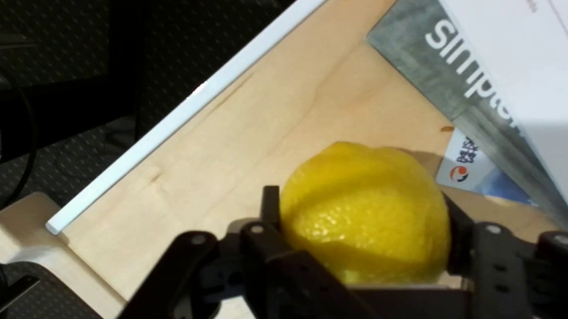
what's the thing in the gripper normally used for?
It's a lemon, normally used for its sour juice and zest in food and drinks.

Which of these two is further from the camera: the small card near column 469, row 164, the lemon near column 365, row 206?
small card

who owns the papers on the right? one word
Unknown

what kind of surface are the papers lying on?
They're on a light wood-look surface with a pale edge strip.

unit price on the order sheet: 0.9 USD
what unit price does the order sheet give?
0.9 USD

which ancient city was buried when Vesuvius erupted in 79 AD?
Pompeii was buried by that eruption, along with nearby Herculaneum.

